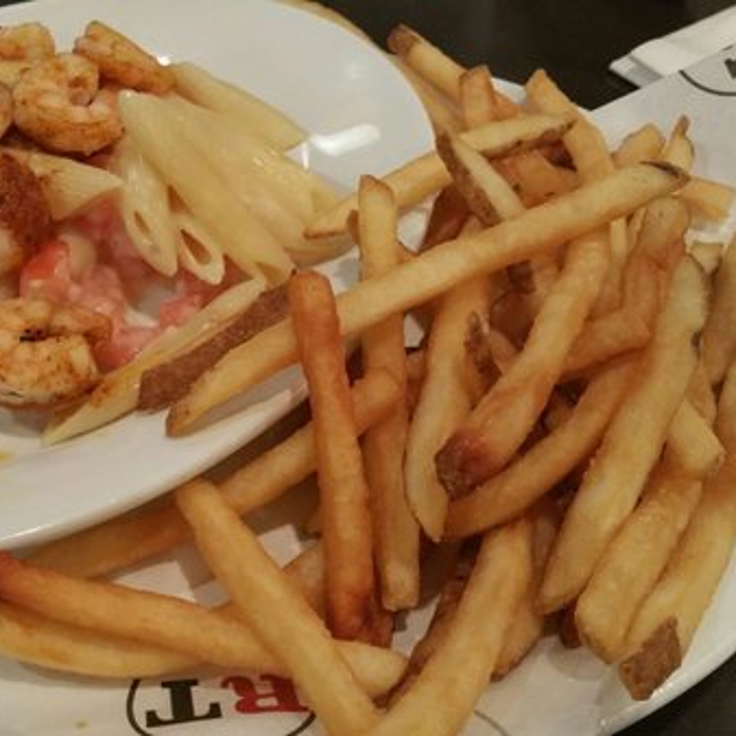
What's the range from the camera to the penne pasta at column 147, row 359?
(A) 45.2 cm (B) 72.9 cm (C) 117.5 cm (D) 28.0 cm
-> (A) 45.2 cm
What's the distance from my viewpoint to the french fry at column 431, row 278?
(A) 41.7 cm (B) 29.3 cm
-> (A) 41.7 cm
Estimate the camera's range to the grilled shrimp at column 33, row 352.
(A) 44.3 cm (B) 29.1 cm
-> (A) 44.3 cm
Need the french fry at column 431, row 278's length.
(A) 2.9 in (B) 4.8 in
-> (B) 4.8 in
